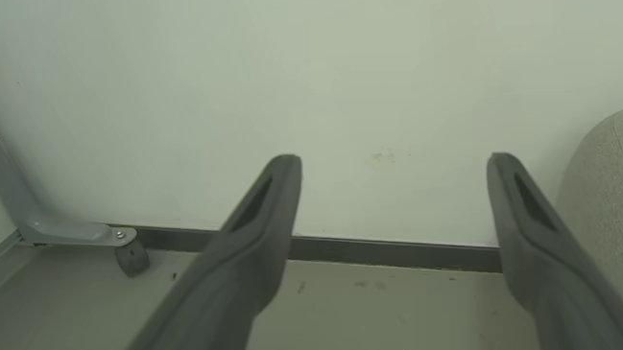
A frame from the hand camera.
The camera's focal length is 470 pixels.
Operator: Along the viewing direction, how far away is the spot at pixel (470, 181)? Use millimeters.
Robot: 635 mm
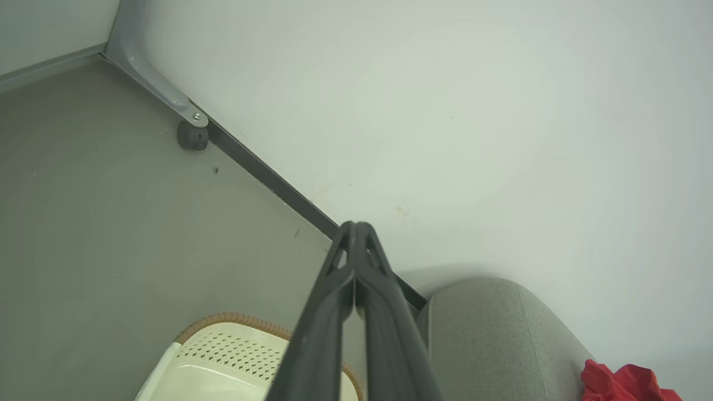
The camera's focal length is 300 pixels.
Operator: Along the viewing direction, how far away is the spot at pixel (107, 179)? Use millimeters.
Robot: 468 mm
